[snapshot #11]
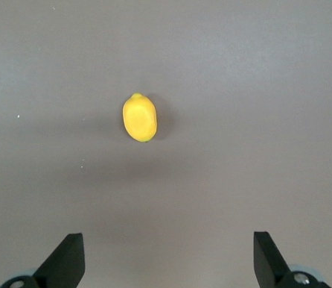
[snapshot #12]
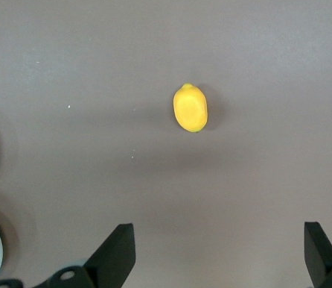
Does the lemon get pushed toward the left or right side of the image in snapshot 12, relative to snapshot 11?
right

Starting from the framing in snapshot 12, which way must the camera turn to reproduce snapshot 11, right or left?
right

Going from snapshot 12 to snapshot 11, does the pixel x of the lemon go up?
no

